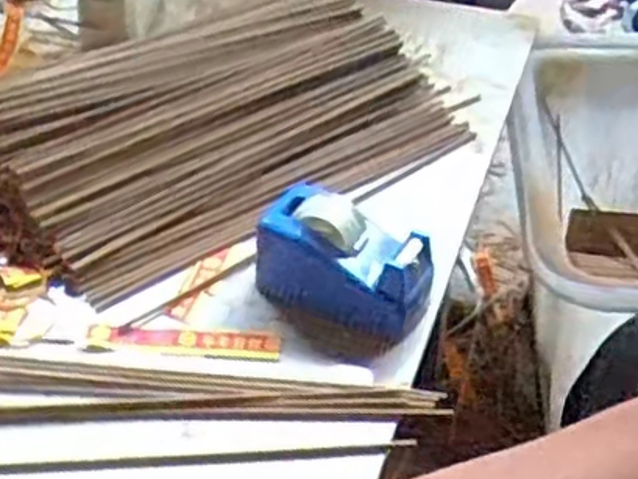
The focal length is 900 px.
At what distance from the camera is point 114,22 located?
2.494 ft

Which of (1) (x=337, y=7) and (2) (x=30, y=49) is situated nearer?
(1) (x=337, y=7)

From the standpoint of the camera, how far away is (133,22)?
77.8cm

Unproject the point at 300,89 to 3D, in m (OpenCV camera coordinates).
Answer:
(-0.014, -0.109, 0.661)

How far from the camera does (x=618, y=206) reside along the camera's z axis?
1.096 m

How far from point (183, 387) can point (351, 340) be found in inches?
3.88

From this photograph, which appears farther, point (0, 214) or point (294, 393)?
point (0, 214)

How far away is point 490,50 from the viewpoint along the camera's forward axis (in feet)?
2.563

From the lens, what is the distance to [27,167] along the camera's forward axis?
567mm

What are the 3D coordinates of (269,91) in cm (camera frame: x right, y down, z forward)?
(-3.7, -10.7, 65.4)

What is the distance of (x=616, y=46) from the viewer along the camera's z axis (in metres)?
1.025

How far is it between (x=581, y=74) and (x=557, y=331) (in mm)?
293

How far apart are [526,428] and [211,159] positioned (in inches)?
21.18

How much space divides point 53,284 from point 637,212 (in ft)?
2.547

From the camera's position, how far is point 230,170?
0.616m

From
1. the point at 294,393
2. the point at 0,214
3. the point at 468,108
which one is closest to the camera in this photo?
the point at 294,393

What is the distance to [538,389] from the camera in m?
1.012

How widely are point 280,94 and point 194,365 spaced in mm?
239

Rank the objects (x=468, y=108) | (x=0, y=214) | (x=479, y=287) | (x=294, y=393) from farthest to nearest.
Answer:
1. (x=479, y=287)
2. (x=468, y=108)
3. (x=0, y=214)
4. (x=294, y=393)

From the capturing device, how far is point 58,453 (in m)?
0.448

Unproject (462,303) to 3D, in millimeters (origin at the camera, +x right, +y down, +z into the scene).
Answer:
(169, 76, 1085)

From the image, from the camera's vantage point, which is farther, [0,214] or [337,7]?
[337,7]

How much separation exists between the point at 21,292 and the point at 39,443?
4.69 inches
